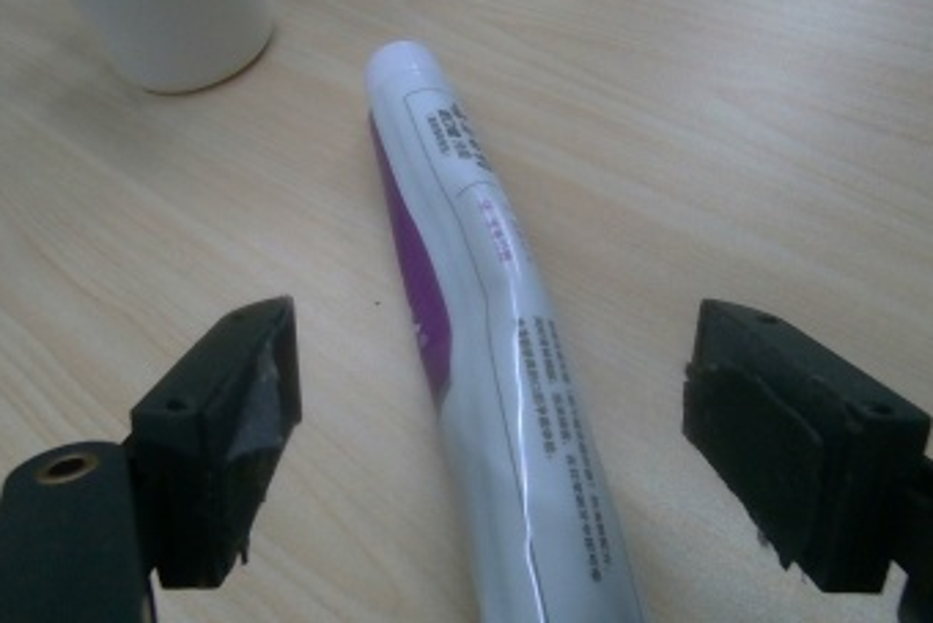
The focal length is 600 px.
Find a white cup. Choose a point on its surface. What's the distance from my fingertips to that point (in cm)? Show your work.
Where the fingertips would meet: at (485, 328), depth ≈ 11.2 cm
White cup: at (179, 17), depth ≈ 21.9 cm
Ahead = object depth − fingertip depth = 21.9 − 11.2 = 10.7 cm
Right of the fingertips ≈ -10.4 cm
Down from the fingertips ≈ -10.8 cm
Total distance = √(ahead² + right² + down²) = √(10.7² + (-10.4)² + (-10.8)²) = 18.4 cm
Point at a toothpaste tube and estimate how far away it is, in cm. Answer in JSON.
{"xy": [552, 574], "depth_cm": 10.2}
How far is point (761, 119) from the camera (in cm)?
19.7
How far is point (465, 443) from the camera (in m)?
0.12
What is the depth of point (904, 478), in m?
0.07
